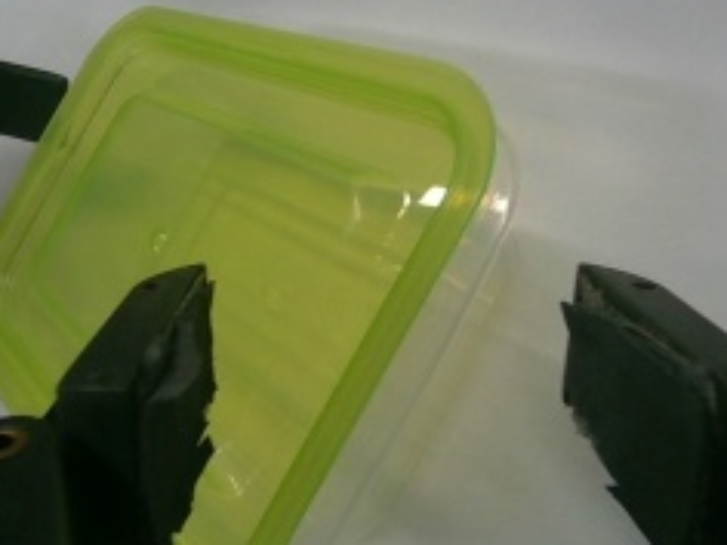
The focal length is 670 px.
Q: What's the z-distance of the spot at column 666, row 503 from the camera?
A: approx. 76 millimetres
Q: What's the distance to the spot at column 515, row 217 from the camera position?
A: approx. 159 millimetres
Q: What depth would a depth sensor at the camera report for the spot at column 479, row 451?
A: approx. 146 millimetres
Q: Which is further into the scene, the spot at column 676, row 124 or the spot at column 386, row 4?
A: the spot at column 386, row 4
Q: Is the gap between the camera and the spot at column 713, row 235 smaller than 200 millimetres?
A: yes
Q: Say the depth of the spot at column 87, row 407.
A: approx. 65 millimetres
